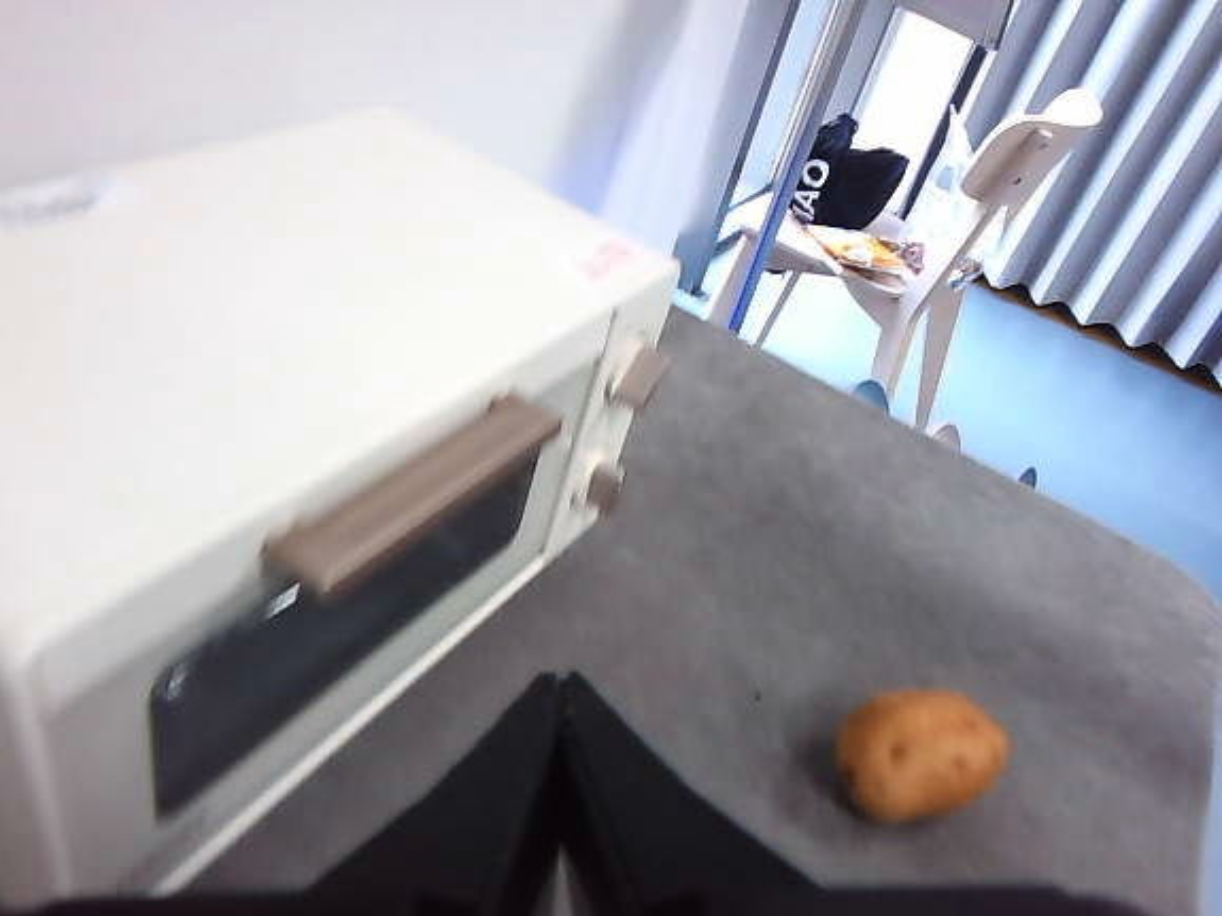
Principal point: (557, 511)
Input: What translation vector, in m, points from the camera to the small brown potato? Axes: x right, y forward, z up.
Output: 0.179, 0.483, -0.121
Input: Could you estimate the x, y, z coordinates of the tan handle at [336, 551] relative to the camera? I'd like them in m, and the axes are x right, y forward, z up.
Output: -0.070, 0.306, -0.013
